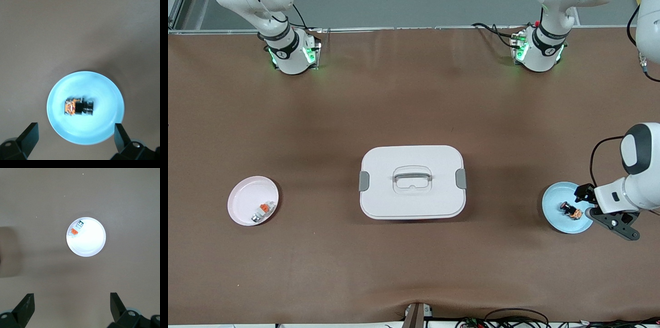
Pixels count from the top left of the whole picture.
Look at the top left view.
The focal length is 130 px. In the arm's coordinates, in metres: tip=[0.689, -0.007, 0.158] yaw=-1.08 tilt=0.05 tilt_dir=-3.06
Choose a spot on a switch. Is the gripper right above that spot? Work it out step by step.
Switch: at (78, 106)
Where the gripper would land: (81, 100)
Offset right in the image ≈ -0.006 m
Offset up in the image ≈ -0.014 m
Image right, in the arm's axes = (cos(yaw), sin(yaw)) = (cos(-1.08), sin(-1.08)) = (0.471, -0.882)
Image up, in the arm's axes = (-sin(yaw), cos(yaw)) = (0.882, 0.471)
Move = offset right × image right + offset up × image up = -0.006 × (0.471, -0.882) + (-0.014) × (0.882, 0.471) = (-0.015, -0.001) m
New position = tip + move = (0.689, -0.007) + (-0.015, -0.001) = (0.674, -0.008) m
Distance to move = √((-0.015)² + (-0.001)²) = 0.015 m
Lined up (within 0.02 m)? 0.015 < 0.02, so yes
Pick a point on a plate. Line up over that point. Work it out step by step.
Plate: at (86, 130)
Where the gripper would land: (81, 100)
Offset right in the image ≈ 0.012 m
Offset up in the image ≈ -0.086 m
Image right, in the arm's axes = (cos(yaw), sin(yaw)) = (cos(-1.08), sin(-1.08)) = (0.471, -0.882)
Image up, in the arm's axes = (-sin(yaw), cos(yaw)) = (0.882, 0.471)
Move = offset right × image right + offset up × image up = 0.012 × (0.471, -0.882) + (-0.086) × (0.882, 0.471) = (-0.070, -0.051) m
New position = tip + move = (0.689, -0.007) + (-0.070, -0.051) = (0.619, -0.058) m
Distance to move = √((-0.070)² + (-0.051)²) = 0.087 m
Lined up before moving (within 0.02 m)? 0.087 ≥ 0.02, so no
